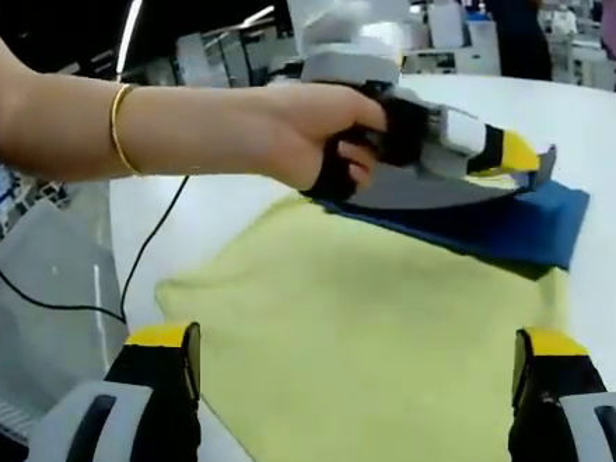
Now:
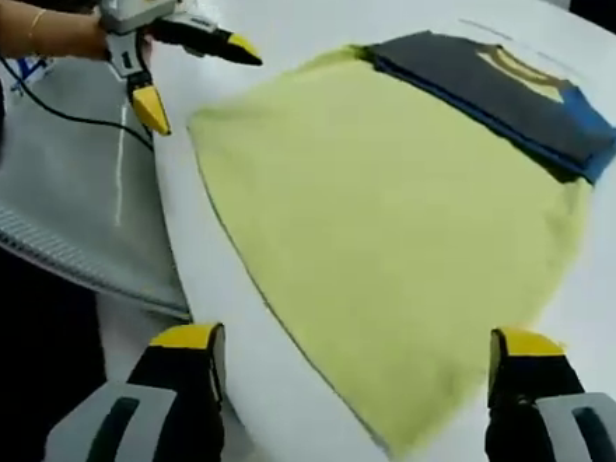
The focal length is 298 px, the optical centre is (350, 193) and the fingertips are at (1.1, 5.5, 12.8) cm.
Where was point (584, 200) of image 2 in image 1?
[562, 288]
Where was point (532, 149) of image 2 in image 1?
[497, 256]
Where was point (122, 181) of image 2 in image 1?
[104, 364]
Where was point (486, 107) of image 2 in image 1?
[443, 227]
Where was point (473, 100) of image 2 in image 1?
[429, 223]
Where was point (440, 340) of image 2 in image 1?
out of view
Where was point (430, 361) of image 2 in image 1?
out of view
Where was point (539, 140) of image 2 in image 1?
[502, 243]
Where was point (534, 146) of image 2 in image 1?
[498, 252]
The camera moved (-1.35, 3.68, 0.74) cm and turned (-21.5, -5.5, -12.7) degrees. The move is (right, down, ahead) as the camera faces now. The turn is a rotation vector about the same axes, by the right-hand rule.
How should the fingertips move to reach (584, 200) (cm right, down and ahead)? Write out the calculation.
Match in image 1: (562, 288)
Lens distortion: too large to triangulate
Depth by eye: about 18.4 cm
Right of the camera: about 18.6 cm
Down from the camera: about 0.6 cm
From the fingertips = (right, down, depth) - fingertips = (18.6, 0.6, 18.4) - (1.1, 5.5, 12.8) = (17.5, -4.9, 5.6) cm
Between the fingers? no
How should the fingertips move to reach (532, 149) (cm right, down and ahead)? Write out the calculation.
Match in image 1: (497, 256)
Lens distortion: too large to triangulate
Depth by eye: about 22.8 cm
Right of the camera: about 16.2 cm
Down from the camera: about -3.9 cm
From the fingertips = (right, down, depth) - fingertips = (16.2, -3.9, 22.8) - (1.1, 5.5, 12.8) = (15.1, -9.4, 10.0) cm
Between the fingers? no
